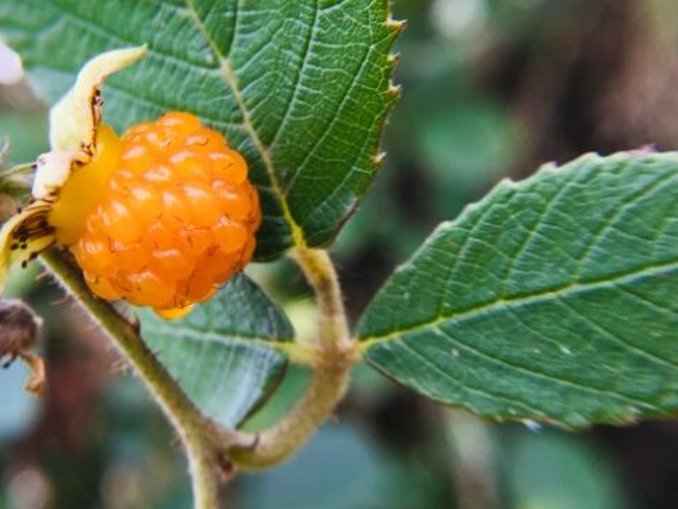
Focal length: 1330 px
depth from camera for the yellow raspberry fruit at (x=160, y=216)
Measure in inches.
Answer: Approx. 3.3in
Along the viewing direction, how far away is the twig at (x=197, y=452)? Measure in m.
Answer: Approx. 0.092m
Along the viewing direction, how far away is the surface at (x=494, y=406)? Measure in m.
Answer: Approx. 0.088m
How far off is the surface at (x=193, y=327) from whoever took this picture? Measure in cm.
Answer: Approx. 10.2cm
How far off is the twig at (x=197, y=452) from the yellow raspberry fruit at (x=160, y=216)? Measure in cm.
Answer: Approx. 1.9cm
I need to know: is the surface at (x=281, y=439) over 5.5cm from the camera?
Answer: Yes
